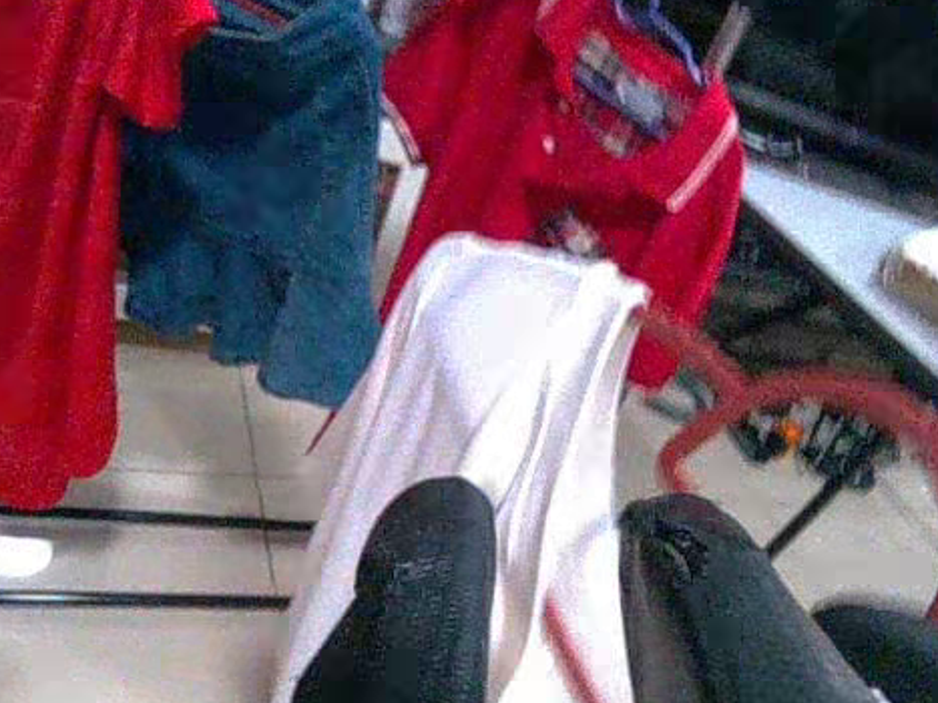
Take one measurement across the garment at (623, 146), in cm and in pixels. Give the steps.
Actual size ≈ 32.2 cm
Endpoints: (412, 145), (739, 148)
Apparent size = sqrt((739 - 412)^2 + (148 - 145)^2) = 327 px
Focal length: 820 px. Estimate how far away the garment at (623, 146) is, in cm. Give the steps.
Distance = focal length * actual size / apparent size = 820 * 32.2 / 327 = 80.7 cm
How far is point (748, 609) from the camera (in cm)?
7.0
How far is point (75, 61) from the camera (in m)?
0.549
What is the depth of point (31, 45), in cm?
55.4
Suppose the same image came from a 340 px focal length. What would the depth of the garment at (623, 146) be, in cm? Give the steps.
Distance = focal length * actual size / apparent size = 340 * 32.2 / 327 = 33.5 cm
